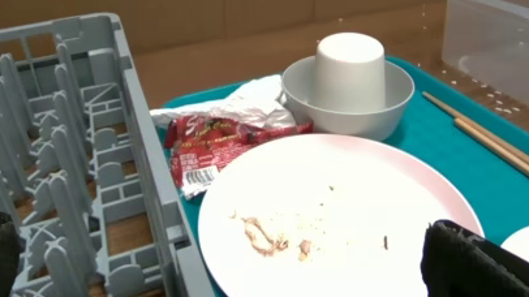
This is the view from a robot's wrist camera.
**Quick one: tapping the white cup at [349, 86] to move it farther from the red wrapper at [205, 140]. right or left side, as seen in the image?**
left

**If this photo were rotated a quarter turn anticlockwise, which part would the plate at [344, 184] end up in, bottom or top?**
top

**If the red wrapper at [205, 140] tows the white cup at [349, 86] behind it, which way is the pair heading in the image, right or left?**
left

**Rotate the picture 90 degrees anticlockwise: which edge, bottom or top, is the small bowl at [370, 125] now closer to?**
top

